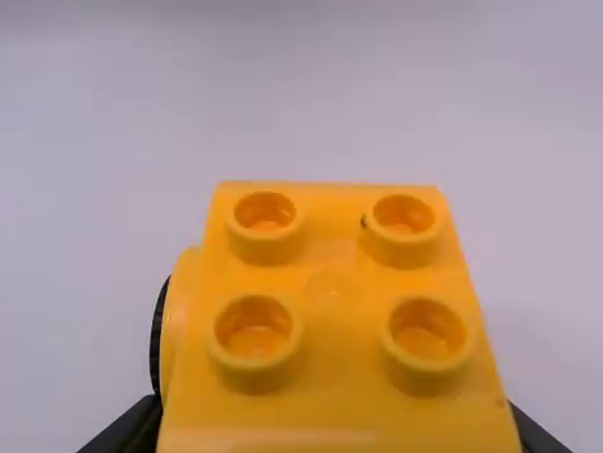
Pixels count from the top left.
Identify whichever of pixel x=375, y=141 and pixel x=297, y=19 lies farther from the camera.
Pixel x=297, y=19.

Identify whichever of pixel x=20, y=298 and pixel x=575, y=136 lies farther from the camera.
Pixel x=575, y=136.

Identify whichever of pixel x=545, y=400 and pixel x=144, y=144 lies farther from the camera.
Pixel x=144, y=144.

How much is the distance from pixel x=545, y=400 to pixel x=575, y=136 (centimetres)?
12.5 cm.

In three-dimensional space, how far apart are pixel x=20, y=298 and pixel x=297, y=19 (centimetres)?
20.1 cm.

